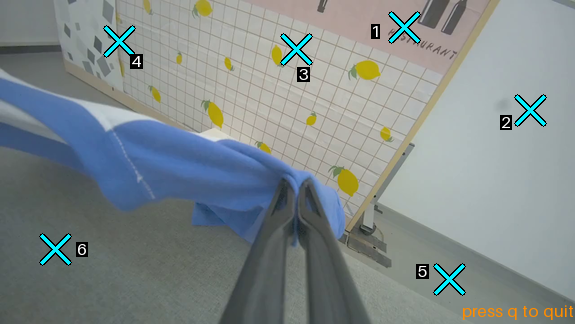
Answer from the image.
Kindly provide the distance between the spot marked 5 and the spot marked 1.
89.0 centimetres.

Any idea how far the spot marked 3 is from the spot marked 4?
86.1 centimetres.

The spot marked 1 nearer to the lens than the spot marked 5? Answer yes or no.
Yes.

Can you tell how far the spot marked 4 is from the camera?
96.9 centimetres.

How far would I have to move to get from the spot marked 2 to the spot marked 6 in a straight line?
105.9 centimetres.

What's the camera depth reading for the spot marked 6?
20.1 centimetres.

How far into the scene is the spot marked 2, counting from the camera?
62.1 centimetres.

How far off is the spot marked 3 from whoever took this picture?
67.9 centimetres.

